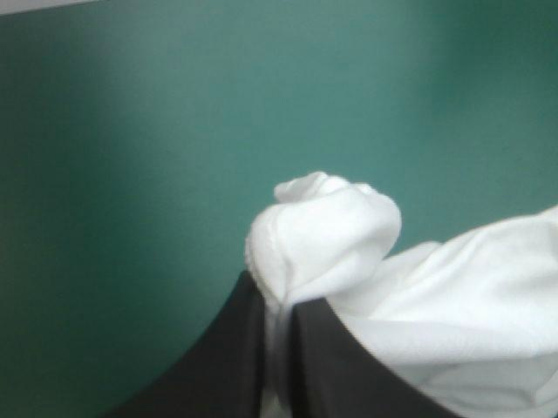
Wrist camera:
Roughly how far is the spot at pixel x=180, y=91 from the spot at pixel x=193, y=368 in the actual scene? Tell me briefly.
Roughly 52.7 cm in a straight line.
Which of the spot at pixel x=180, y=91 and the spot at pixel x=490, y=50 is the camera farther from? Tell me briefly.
That's the spot at pixel x=490, y=50.
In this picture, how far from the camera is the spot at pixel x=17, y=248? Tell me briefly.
44.4 cm.
